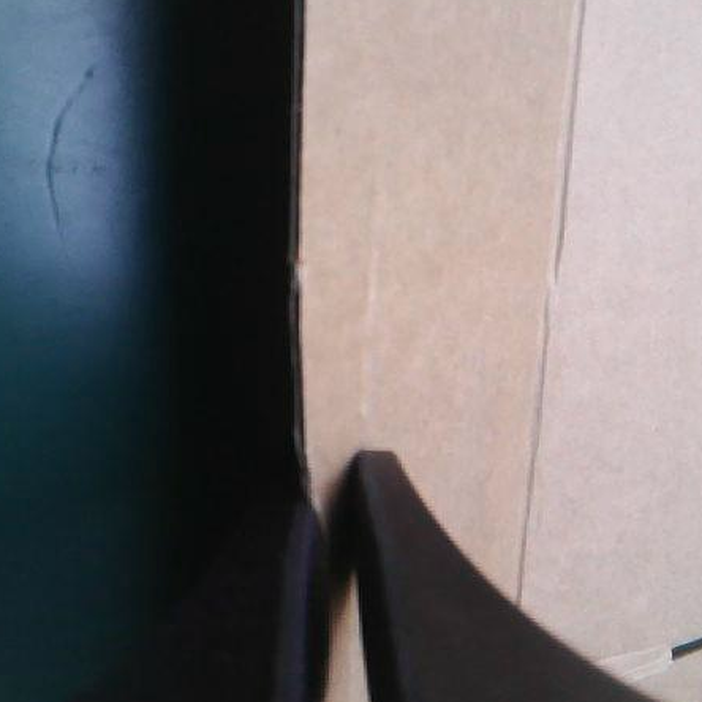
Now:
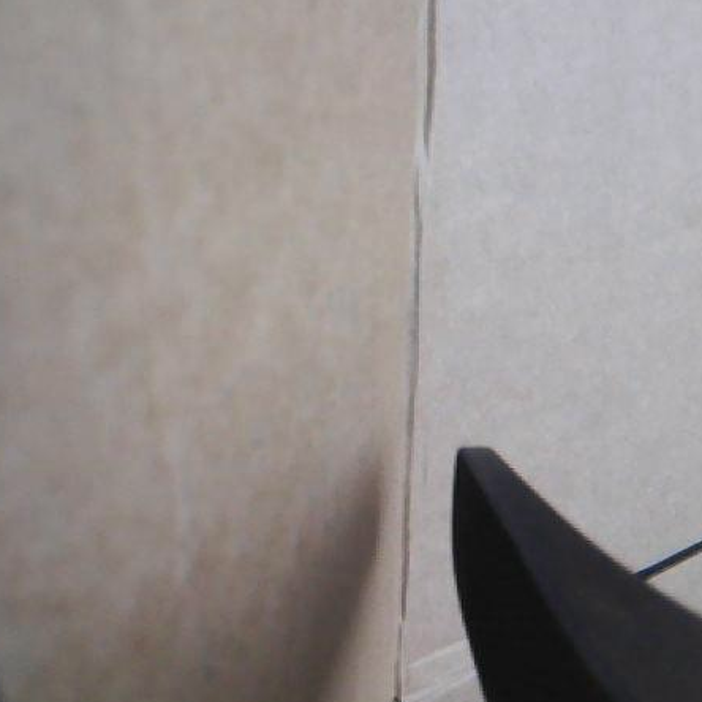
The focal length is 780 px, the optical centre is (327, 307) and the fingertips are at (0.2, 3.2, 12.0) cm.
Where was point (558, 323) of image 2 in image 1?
[645, 414]
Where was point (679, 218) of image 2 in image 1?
out of view
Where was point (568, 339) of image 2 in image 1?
[651, 428]
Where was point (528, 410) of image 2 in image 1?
[619, 482]
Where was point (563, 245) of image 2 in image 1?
[650, 354]
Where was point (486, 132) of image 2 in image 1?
[597, 267]
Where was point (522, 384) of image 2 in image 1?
[615, 460]
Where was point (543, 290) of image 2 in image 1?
[634, 387]
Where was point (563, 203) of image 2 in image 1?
[651, 322]
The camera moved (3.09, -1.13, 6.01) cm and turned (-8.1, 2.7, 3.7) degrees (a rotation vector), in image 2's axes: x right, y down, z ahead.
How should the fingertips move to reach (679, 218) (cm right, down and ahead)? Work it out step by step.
In image 1: out of view, so can't triangulate
Depth: about 18.9 cm
Right of the camera = (x - centre x) * depth / focal length = (679 - 327) * 18.9 / 780 = 8.5 cm
Down from the camera = (y - centre y) * depth / focal length = (218 - 307) * 18.9 / 780 = -2.2 cm
Offset = (right, down, depth) - fingertips = (8.5, -2.2, 18.9) - (0.2, 3.2, 12.0) = (8.3, -5.4, 6.9) cm
Between the fingers? no
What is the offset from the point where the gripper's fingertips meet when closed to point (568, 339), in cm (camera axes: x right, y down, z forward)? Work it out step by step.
In image 1: (651, 428)
Lens distortion: small
Without the rotation = (651, 428) rotated by (8.1, -2.7, -3.7) degrees = (609, 296)
Parallax in y = 296 - 339 = -43 px
Pixels from centre = 296 - 307 = -11 px
Depth = (focal length * move down - pixels from centre * move ahead) / parallax = (780 * (-1.13) - (-11) * 6.01) / (-43) = (-881.4 - (-66.11)) / (-43) = -815.29 / (-43) = 19.0 cm
Right of the camera = (x - centre x) * depth / focal length = (568 - 327) * 19.0 / 780 = 5.9 cm
Down from the camera = (y - centre y) * depth / focal length = (339 - 307) * 19.0 / 780 = 0.8 cm
Offset = (right, down, depth) - fingertips = (5.9, 0.8, 19.0) - (0.2, 3.2, 12.0) = (5.7, -2.4, 7.0) cm
Between the fingers? no
